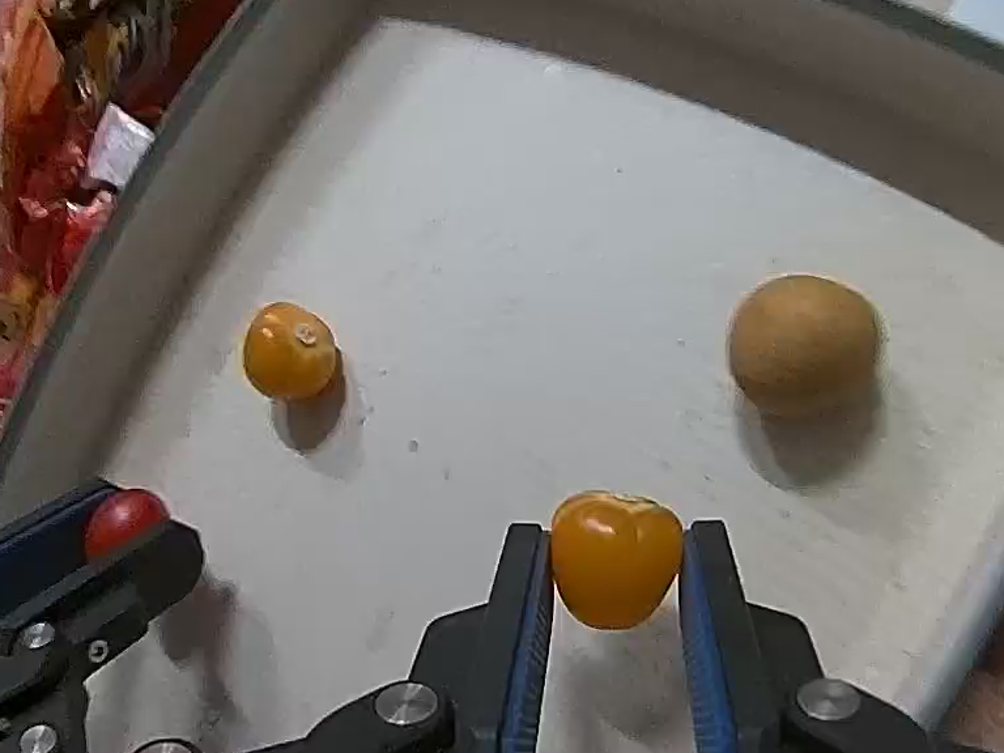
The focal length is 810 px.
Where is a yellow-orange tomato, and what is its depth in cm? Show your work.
Pixel: (612, 549)
Edges: (616, 494), (616, 629)
Size in pixels = 629 − 494 = 135 px
True size ≈ 2.0 cm
Distance = focal length × true size / size in pixels = 810 × 2.0 / 135 = 12.0 cm
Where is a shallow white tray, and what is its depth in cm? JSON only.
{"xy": [517, 141], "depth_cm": 18.5}
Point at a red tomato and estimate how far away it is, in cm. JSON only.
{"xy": [124, 514], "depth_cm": 15.2}
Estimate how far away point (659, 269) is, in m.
0.17
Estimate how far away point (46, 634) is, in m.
0.12
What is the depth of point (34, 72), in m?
0.41
